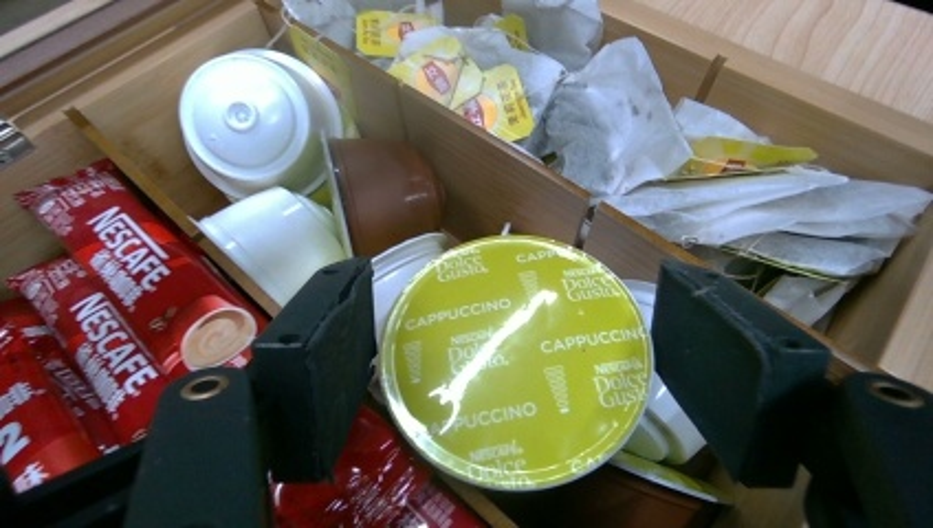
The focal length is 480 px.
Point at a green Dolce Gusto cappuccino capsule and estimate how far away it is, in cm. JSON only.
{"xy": [516, 357], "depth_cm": 9.1}
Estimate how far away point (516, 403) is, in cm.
8.6
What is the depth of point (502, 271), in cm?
10.2
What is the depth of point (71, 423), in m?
0.095
